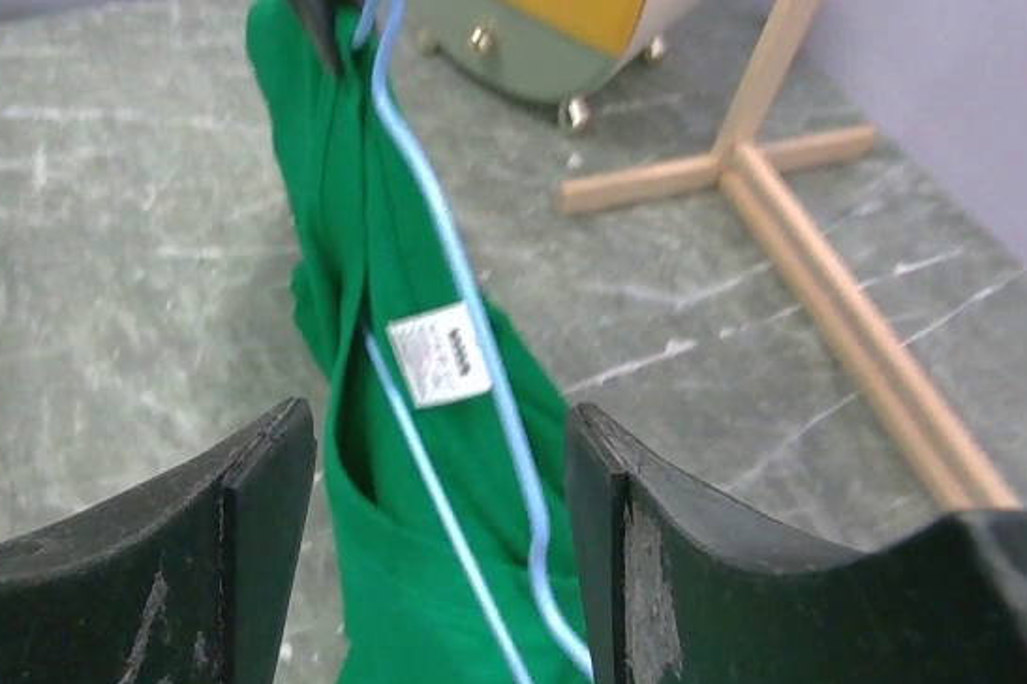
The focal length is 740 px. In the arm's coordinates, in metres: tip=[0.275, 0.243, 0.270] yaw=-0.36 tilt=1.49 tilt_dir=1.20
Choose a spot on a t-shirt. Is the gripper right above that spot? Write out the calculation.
T-shirt: pixel (415, 632)
Where the gripper would land: (437, 600)
Gap right in the picture ≈ -0.008 m
Gap up in the picture ≈ -0.008 m
Picture right, in the arm's axes = (cos(yaw), sin(yaw)) = (cos(-0.36), sin(-0.36)) = (0.936, -0.352)
Picture up, in the arm's axes = (-sin(yaw), cos(yaw)) = (0.352, 0.936)
Move = gap right × picture right + gap up × picture up = -0.008 × (0.936, -0.352) + (-0.008) × (0.352, 0.936) = (-0.010, -0.005) m
Goal = tip + move = (0.275, 0.243) + (-0.010, -0.005) = (0.265, 0.238) m
Distance to move = √((-0.010)² + (-0.005)²) = 0.011 m
Lined up (within 0.02 m)? 0.011 < 0.02, so yes
